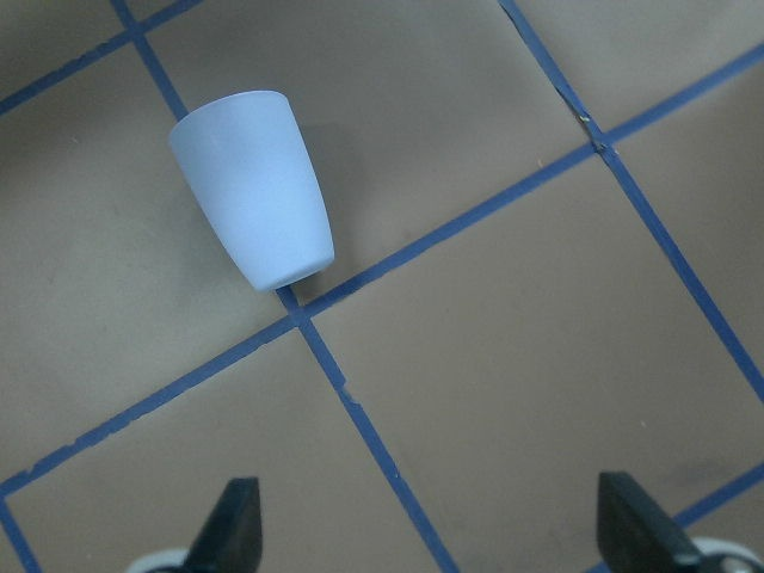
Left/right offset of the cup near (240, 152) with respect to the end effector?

9.5cm to the left

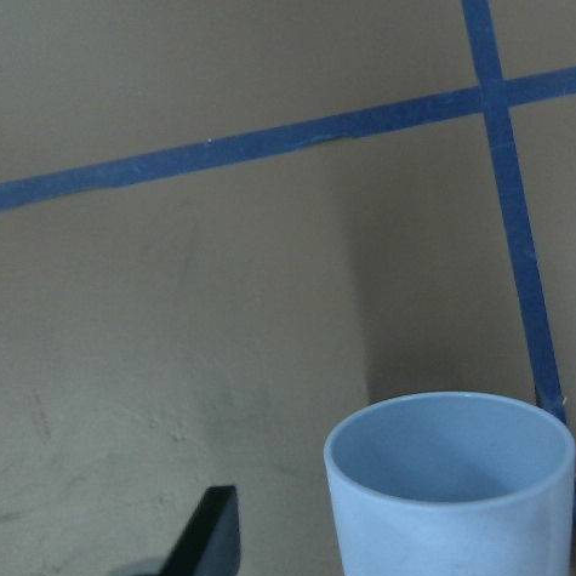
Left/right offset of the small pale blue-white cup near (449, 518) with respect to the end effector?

1.0cm to the right

